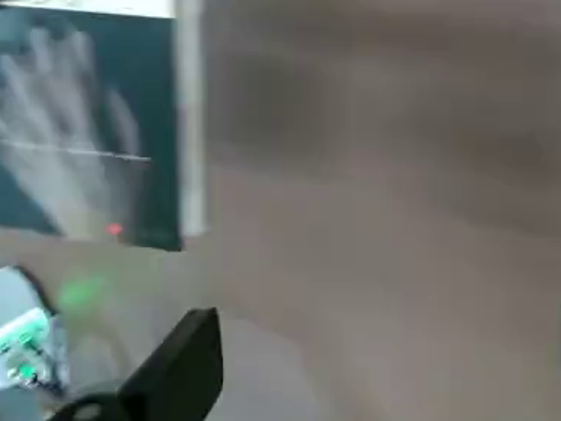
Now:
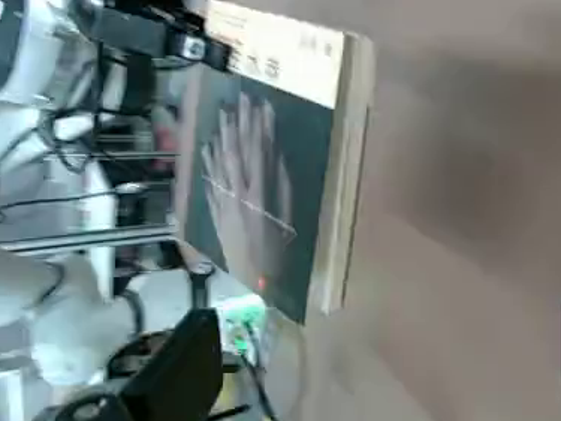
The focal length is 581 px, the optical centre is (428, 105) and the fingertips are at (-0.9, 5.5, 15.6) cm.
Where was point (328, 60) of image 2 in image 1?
out of view
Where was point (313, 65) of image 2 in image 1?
out of view
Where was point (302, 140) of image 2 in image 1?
[136, 61]
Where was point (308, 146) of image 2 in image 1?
[146, 66]
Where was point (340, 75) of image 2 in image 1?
out of view
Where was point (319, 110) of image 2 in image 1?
[153, 23]
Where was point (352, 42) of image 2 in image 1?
out of view
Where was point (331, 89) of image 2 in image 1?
out of view
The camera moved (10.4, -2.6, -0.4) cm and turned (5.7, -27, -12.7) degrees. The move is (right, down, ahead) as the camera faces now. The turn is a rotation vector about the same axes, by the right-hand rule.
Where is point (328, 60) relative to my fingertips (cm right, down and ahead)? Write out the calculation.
In image 1: out of view, so can't triangulate
Depth ≈ 39.0 cm
Right of the camera = (x - centre x) * depth / focal length = (328 - 428) * 39.0 / 581 = -6.7 cm
Down from the camera = (y - centre y) * depth / focal length = (60 - 105) * 39.0 / 581 = -3.0 cm
From the fingertips = (right, down, depth) - fingertips = (-6.7, -3.0, 39.0) - (-0.9, 5.5, 15.6) = (-5.8, -8.5, 23.4) cm
Between the fingers? no
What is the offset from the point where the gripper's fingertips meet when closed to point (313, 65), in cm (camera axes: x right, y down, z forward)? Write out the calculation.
In image 1: out of view, so can't triangulate
Depth ≈ 40.0 cm
Right of the camera = (x - centre x) * depth / focal length = (313 - 428) * 40.0 / 581 = -7.9 cm
Down from the camera = (y - centre y) * depth / focal length = (65 - 105) * 40.0 / 581 = -2.8 cm
From the fingertips = (right, down, depth) - fingertips = (-7.9, -2.8, 40.0) - (-0.9, 5.5, 15.6) = (-7.0, -8.3, 24.4) cm
Between the fingers? no
